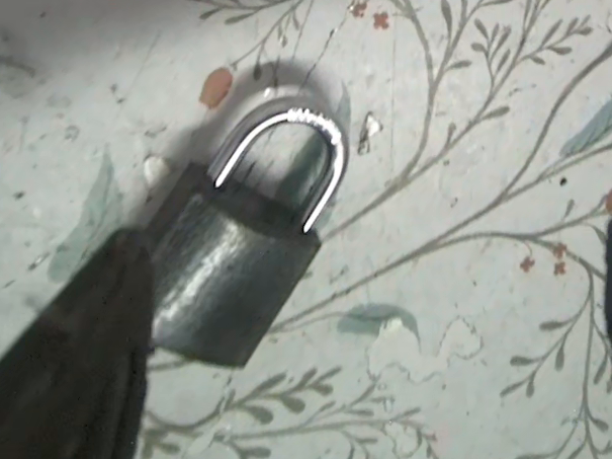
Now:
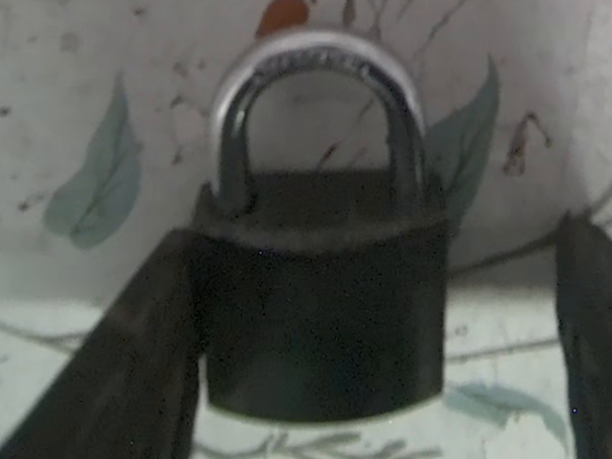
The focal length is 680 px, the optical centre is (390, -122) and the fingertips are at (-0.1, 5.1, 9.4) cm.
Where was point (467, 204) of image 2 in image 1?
[340, 180]
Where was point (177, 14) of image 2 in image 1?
[147, 97]
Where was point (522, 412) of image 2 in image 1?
[388, 320]
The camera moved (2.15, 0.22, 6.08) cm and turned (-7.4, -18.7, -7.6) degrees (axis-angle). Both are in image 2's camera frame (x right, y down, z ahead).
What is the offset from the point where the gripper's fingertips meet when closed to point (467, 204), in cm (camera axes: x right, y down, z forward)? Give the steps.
In image 1: (340, 180)
Lens distortion: small, but non-square pixels can throw off triangulation
Depth by eye ≈ 9.4 cm
Right of the camera ≈ 1.1 cm
Down from the camera ≈ 4.2 cm
Offset = (right, down, depth) − fingertips = (1.1, 4.2, 9.4) − (-0.1, 5.1, 9.4) = (1.2, -0.9, 0.0) cm
Between the fingers? yes
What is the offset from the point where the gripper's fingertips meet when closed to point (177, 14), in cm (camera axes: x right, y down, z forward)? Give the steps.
In image 1: (147, 97)
Lens distortion: small
Corrected for the turn = (147, 97) rotated by (7.4, 18.7, 7.6) degrees = (363, -24)
Parallax in x = 363 − 177 = 186 px
Pixels from centre = 363 − 390 = -27 px
Depth = (focal length × move right − pixels from centre × move ahead) ÷ parallax = (680 × 2.15 − (-27) × 6.08) ÷ 186 = (1462 − (-164.16)) ÷ 186 = 1626.16 ÷ 186 = 8.7 cm
Right of the camera = (x − centre x) × depth ÷ focal length = (177 − 390) × 8.7 ÷ 680 = -2.7 cm
Down from the camera = (y − centre y) × depth ÷ focal length = (14 − (-122)) × 8.7 ÷ 680 = 1.7 cm
Offset = (right, down, depth) − fingertips = (-2.7, 1.7, 8.7) − (-0.1, 5.1, 9.4) = (-2.6, -3.4, -0.7) cm
Between the fingers? no
